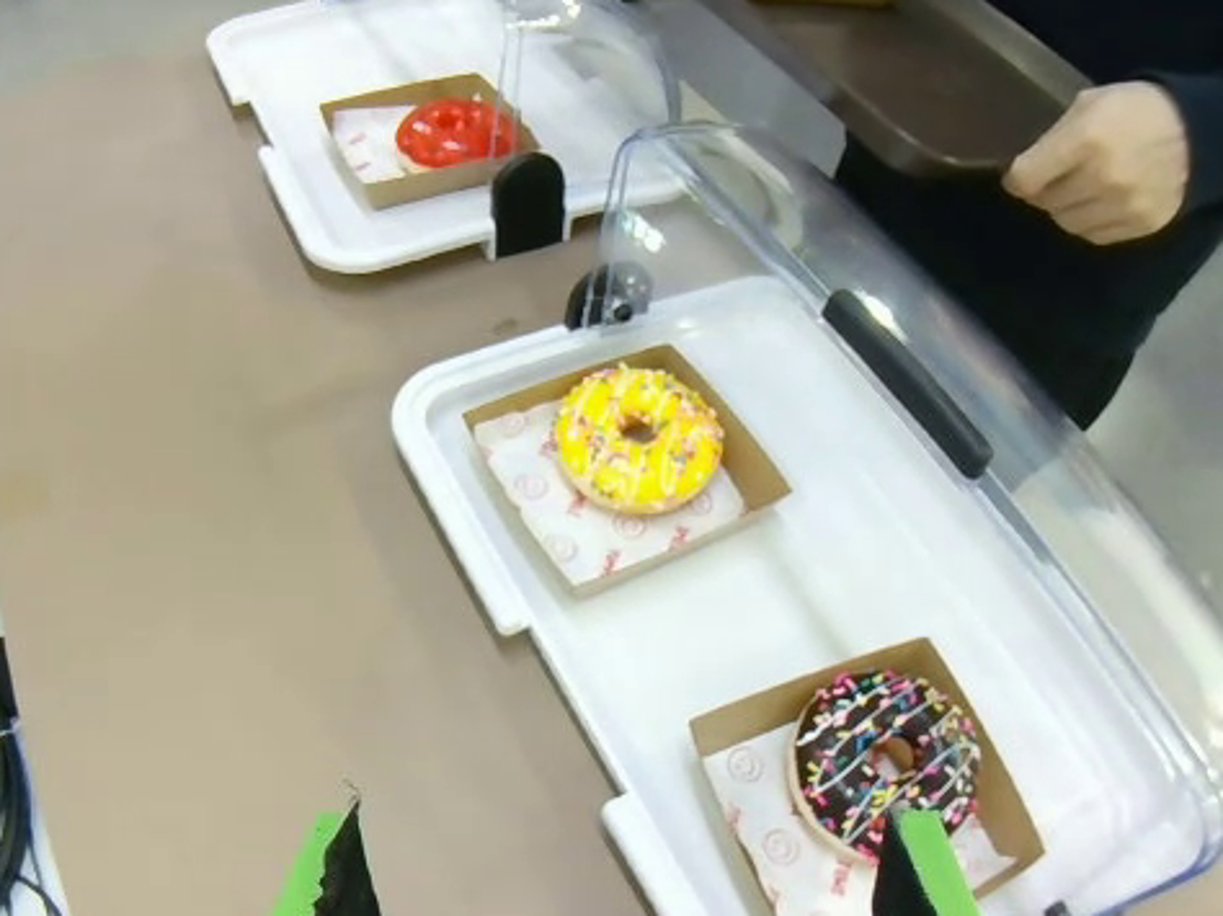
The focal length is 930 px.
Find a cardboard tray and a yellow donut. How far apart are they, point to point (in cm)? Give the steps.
Cardboard tray: at (749, 465), depth: about 52.6 cm
Yellow donut: at (641, 439), depth: about 52.0 cm
Difference in the image plane: about 6.4 cm
Depth difference = 52.6 - 52.0 = 0.6 cm
Straight-line distance = sqrt(difference in the image plane^2 + depth difference^2) = sqrt(6.4^2 + 0.6^2) = 6.4 cm
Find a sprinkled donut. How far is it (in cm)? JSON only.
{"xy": [881, 736], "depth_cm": 42.5}
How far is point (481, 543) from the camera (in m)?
0.478
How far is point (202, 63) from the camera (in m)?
0.767
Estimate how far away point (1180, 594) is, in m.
0.324
